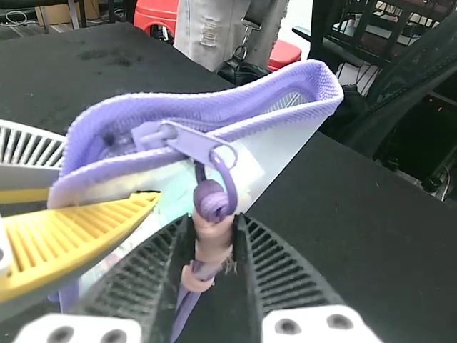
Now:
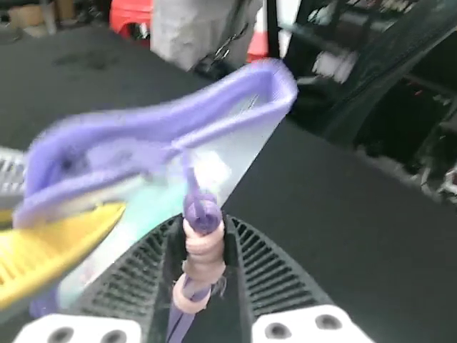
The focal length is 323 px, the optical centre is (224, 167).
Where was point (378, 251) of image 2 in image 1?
[406, 269]
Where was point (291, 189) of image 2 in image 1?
[316, 197]
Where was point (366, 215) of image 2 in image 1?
[394, 230]
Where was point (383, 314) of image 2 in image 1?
[410, 334]
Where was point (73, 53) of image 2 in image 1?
[100, 48]
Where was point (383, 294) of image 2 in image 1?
[411, 314]
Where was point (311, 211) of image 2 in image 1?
[337, 222]
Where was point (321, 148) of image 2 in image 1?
[348, 158]
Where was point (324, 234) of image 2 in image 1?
[350, 247]
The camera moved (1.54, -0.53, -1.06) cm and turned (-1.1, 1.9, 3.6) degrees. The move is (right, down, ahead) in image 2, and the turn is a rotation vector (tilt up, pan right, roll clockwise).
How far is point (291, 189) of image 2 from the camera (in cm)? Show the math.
Same point in image 1: (316, 197)
Lens distortion: small
Corrected for the turn = (316, 197) rotated by (1.1, -1.9, -3.6) degrees = (306, 185)
Shift in x = 306 - 291 = 15 px
Pixels from centre = 306 - 224 = 82 px
Depth = (focal length × move right - pixels from centre × move ahead) / shift = (323 × 1.54 - 82 × (-1.06)) / 15 = (497.42 - (-86.92)) / 15 = 584.34 / 15 = 39.0 cm
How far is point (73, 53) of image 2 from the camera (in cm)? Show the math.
Same point in image 1: (100, 48)
Lens distortion: small
Corrected for the turn = (100, 48) rotated by (1.1, -1.9, -3.6) degrees = (79, 48)
Shift in x = 79 - 73 = 6 px, too small to triangulate
Estimated depth ≈ 53.7 cm
